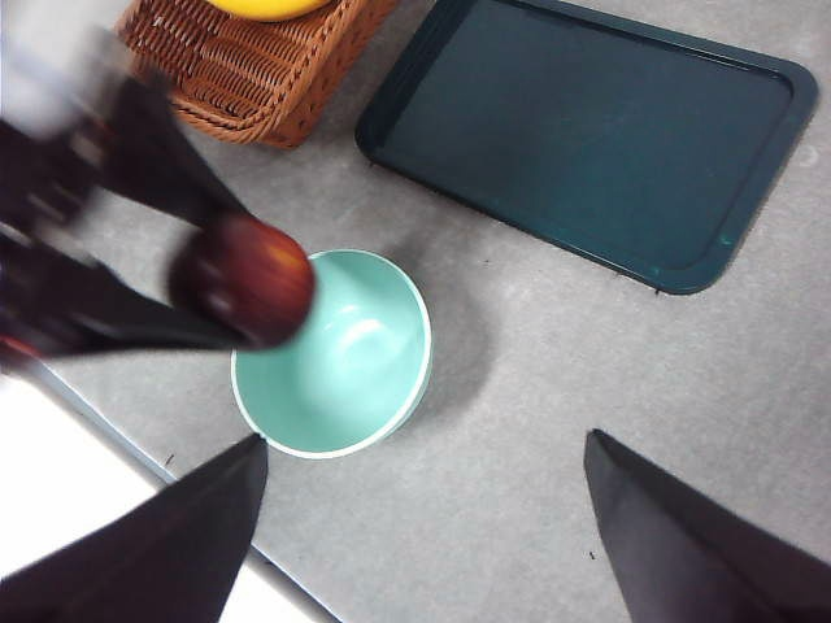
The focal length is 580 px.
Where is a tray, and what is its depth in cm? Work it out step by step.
Position in the image: (591, 136)
Opposite edges: (413, 36), (767, 196)
Span in pixels = √((767 − 413)² + (196 − 36)²) = 388 px
Physical span ≈ 27.1 cm
Depth = focal length × physical span ÷ span in pixels = 580 × 27.1 ÷ 388 = 40.5 cm
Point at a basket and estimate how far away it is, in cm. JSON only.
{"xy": [248, 72], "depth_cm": 47.6}
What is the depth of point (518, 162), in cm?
38.9
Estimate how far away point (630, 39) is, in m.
0.394
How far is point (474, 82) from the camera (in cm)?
41.9
